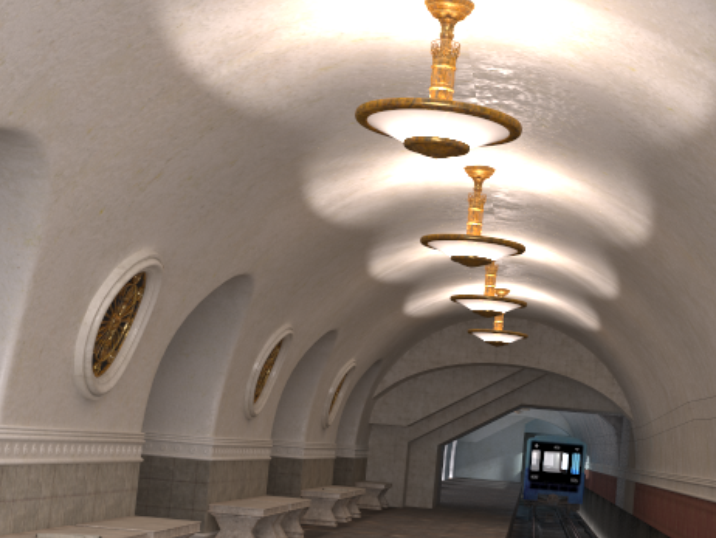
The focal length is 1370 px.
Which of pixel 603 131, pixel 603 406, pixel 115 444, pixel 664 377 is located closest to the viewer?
pixel 603 131

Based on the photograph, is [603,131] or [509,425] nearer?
[603,131]

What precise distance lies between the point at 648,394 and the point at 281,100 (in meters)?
13.7

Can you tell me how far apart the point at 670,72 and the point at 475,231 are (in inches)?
195

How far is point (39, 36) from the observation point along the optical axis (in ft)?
23.4

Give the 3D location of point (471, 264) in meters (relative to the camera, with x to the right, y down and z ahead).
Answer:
(1.08, -0.04, 12.97)

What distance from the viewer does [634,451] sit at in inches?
1112

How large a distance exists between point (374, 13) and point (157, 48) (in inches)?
54.6

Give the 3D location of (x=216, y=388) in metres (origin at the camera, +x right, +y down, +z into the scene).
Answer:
(-1.52, 1.29, 15.02)

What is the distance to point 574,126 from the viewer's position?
420 inches

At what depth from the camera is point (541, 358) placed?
2710cm

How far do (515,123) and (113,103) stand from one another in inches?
93.6

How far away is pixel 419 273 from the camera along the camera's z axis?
19.6m

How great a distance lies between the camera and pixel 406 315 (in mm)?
23144

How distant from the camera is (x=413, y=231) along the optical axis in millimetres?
16372

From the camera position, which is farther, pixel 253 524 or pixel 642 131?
pixel 253 524

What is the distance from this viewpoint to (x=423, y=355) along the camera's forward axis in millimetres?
27398

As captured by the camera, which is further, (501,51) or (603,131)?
(603,131)

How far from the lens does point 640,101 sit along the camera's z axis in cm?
915

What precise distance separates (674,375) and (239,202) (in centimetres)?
827

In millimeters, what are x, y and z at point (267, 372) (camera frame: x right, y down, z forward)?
(-1097, 1273, 16948)

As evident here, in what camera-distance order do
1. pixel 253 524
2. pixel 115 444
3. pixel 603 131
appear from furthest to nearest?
pixel 253 524 > pixel 115 444 > pixel 603 131

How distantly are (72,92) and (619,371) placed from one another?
18.6 m
